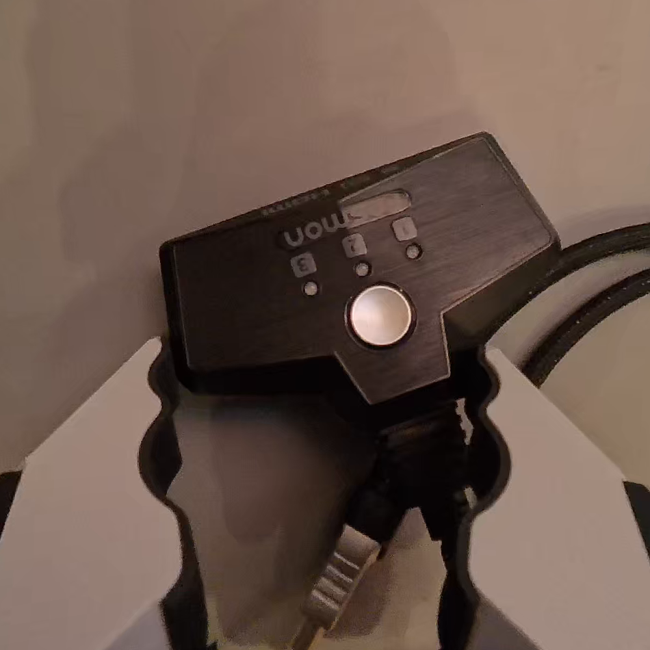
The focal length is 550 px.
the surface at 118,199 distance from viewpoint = 6 inches
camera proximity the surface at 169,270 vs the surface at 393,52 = The surface at 169,270
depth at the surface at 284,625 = 6 inches
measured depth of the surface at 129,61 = 6 inches
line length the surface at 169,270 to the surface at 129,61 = 2 inches
